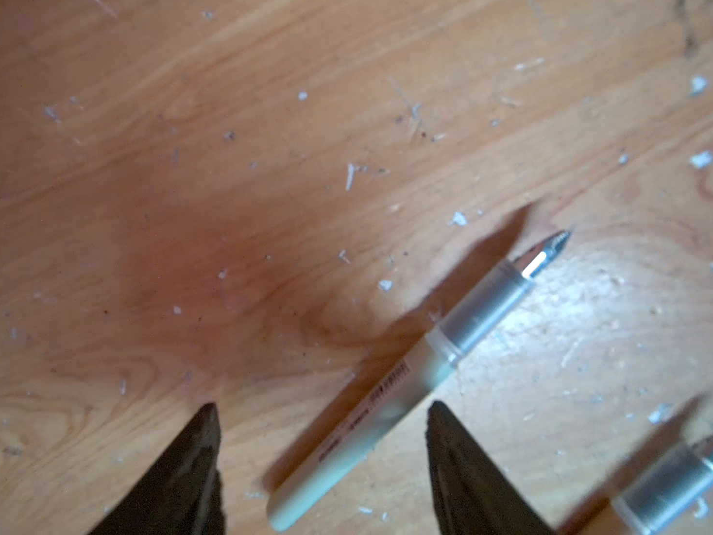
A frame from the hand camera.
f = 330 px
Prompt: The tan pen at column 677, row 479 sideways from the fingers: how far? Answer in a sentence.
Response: Measured left/right from the fingertips, the tan pen at column 677, row 479 sits 0.113m to the right.

